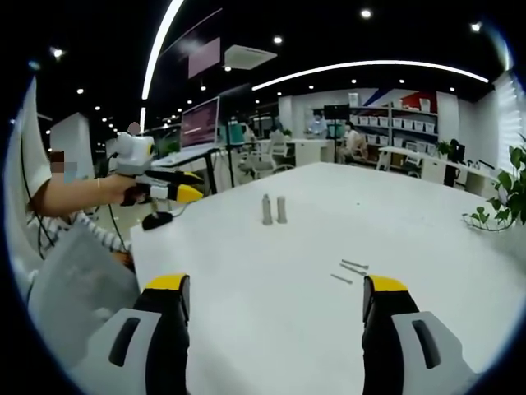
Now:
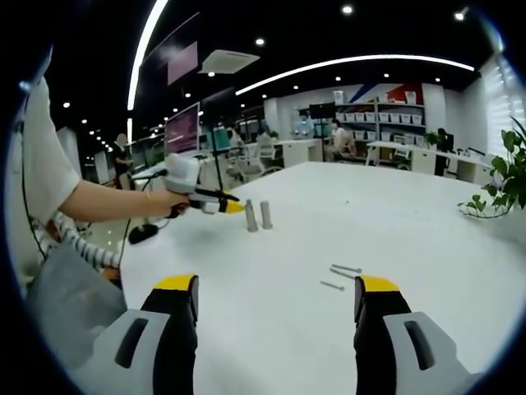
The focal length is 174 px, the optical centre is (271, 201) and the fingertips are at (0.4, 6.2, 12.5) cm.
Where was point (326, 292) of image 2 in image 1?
[335, 285]
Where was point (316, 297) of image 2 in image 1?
[326, 292]
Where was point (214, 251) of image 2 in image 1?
[227, 241]
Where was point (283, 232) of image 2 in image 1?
[297, 227]
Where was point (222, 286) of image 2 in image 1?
[231, 276]
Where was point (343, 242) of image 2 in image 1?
[353, 240]
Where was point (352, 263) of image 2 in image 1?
[361, 259]
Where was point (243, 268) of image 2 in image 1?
[257, 258]
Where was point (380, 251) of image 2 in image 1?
[387, 251]
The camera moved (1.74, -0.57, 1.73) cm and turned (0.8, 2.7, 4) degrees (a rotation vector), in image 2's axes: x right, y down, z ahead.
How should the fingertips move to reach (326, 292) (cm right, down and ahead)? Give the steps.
In image 1: (335, 285)
Lens distortion: too large to triangulate
Depth by eye ~ 21.7 cm
Right of the camera ~ 7.8 cm
Down from the camera ~ 13.1 cm
From the fingertips = (right, down, depth) - fingertips = (7.8, 13.1, 21.7) - (0.4, 6.2, 12.5) = (7.4, 6.9, 9.2) cm
Between the fingers? no
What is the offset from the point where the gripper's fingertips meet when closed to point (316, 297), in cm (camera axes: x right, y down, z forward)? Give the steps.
In image 1: (326, 292)
Lens distortion: too large to triangulate
Depth by eye ~ 21.1 cm
Right of the camera ~ 6.3 cm
Down from the camera ~ 13.5 cm
From the fingertips = (right, down, depth) - fingertips = (6.3, 13.5, 21.1) - (0.4, 6.2, 12.5) = (5.9, 7.3, 8.6) cm
Between the fingers? no
